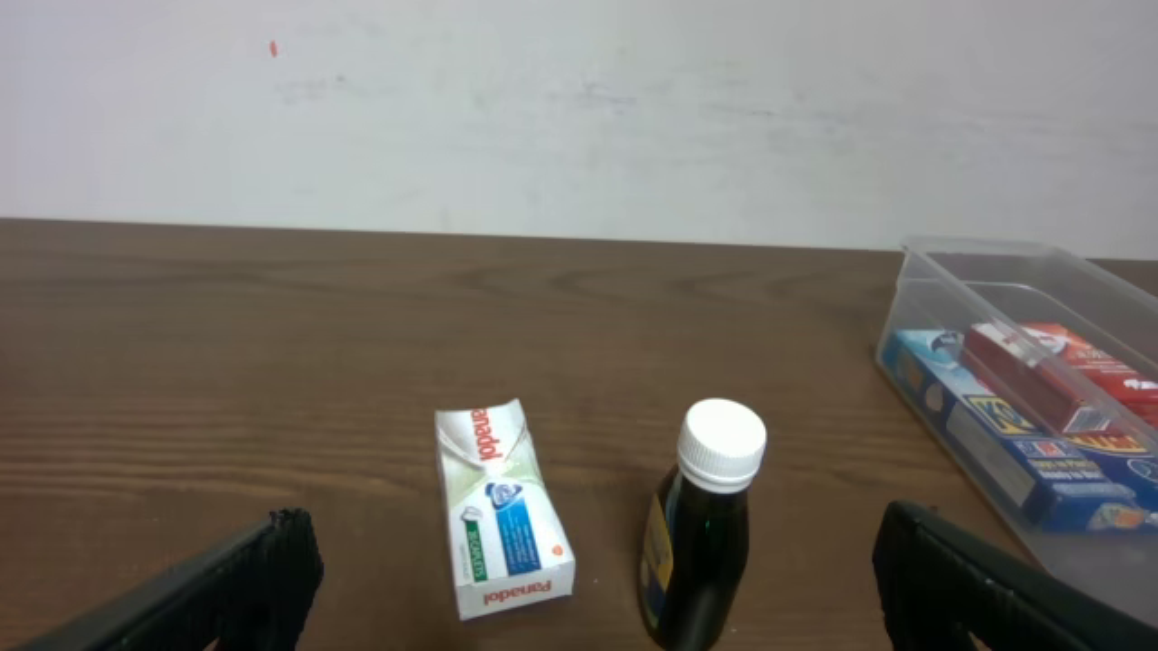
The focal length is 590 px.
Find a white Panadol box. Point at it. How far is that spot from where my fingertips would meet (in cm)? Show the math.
Where the fingertips would meet: pixel (577, 534), depth ~ 9.5 cm
White Panadol box: pixel (512, 559), depth ~ 24.8 cm
Ahead = object depth - fingertip depth = 24.8 - 9.5 = 15.3 cm
Right of the fingertips ~ -2.9 cm
Down from the fingertips ~ 6.5 cm
Distance = sqrt(ahead**2 + right**2 + down**2) = sqrt(15.3**2 + (-2.9)**2 + 6.5**2) = 16.9 cm
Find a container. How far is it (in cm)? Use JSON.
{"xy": [999, 286], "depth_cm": 43.0}
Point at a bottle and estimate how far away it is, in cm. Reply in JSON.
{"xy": [693, 559], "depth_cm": 22.1}
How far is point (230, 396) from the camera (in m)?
0.371
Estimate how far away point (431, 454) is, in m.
0.340
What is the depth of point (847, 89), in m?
0.556
